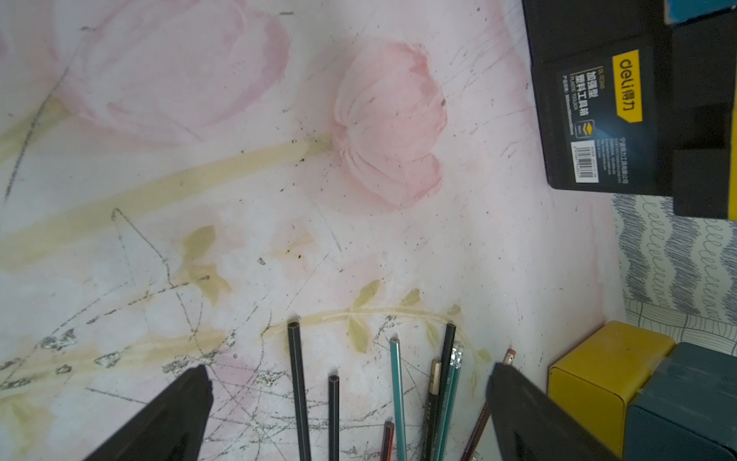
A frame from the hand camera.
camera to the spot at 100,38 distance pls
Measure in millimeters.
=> That's 113 mm.
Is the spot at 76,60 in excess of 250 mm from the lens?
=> No.
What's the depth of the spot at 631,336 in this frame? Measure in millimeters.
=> About 465 mm.
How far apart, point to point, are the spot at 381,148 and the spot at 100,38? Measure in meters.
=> About 0.153 m apart.
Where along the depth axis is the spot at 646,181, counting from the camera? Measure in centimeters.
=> Roughly 27.8 cm from the viewpoint.
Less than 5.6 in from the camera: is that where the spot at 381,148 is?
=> No.
